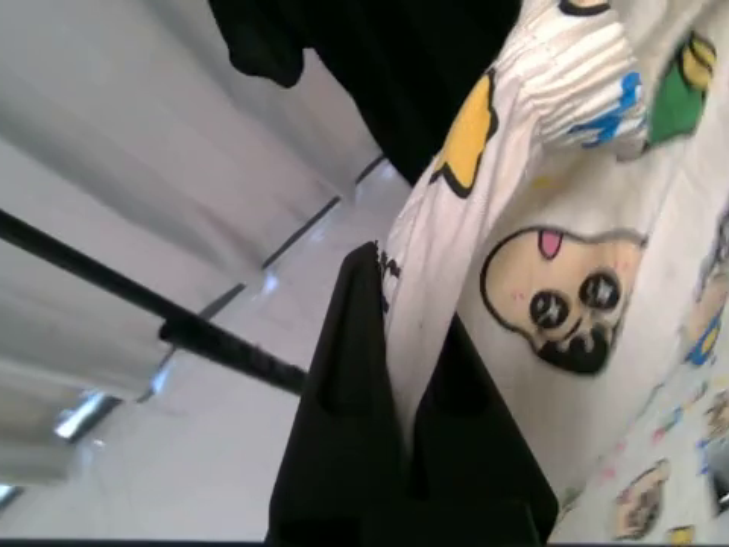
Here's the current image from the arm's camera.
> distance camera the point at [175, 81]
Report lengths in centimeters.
114.5 cm
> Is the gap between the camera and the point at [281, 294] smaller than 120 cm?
no
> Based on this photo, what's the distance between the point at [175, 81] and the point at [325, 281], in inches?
26.7 in
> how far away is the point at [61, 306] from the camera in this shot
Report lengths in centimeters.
139.5 cm
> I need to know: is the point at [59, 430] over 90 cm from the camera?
yes
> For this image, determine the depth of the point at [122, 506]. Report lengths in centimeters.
146.8 cm
